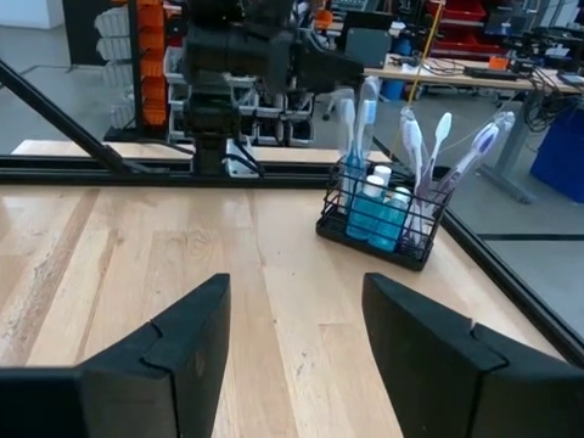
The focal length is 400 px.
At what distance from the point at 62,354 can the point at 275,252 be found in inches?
10.83

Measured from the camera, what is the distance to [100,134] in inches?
101.03

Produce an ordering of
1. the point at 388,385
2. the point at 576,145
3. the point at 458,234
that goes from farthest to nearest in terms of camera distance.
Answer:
the point at 576,145
the point at 458,234
the point at 388,385

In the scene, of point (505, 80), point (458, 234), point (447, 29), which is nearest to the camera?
point (458, 234)

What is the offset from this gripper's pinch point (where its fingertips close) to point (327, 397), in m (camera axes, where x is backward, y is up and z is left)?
(-0.242, -0.141, -0.030)

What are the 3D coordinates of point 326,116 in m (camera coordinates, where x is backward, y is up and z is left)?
(-3.534, 0.919, -0.301)

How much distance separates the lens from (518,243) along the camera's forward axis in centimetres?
235.2

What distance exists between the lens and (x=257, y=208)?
0.617 m

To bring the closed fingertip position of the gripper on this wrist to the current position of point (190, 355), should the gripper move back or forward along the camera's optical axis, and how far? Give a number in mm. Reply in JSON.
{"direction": "back", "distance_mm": 46}

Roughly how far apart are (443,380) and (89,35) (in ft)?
14.342

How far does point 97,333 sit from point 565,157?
3.509m

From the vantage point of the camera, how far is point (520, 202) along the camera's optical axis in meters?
2.854

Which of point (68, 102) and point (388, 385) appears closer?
point (388, 385)

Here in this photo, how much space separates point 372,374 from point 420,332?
1.092 ft

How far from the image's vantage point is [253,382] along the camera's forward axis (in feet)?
1.157

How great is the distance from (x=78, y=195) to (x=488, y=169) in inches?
127.56

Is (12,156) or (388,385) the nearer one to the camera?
(388,385)

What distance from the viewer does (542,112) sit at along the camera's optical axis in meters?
2.885

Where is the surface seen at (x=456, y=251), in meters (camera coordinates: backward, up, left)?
(-0.583, -0.047, -0.236)

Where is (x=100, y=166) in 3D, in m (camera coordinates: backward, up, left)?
(-0.632, 0.089, 0.324)

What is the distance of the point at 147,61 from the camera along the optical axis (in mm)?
2421

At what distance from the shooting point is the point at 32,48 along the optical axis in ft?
13.893

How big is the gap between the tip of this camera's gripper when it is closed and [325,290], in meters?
0.372

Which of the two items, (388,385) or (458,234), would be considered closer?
(388,385)

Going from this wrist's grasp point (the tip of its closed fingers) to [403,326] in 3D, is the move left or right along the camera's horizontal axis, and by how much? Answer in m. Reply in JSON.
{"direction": "right", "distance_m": 0.022}

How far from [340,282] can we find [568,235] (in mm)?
2596

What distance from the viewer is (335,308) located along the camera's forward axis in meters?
0.450
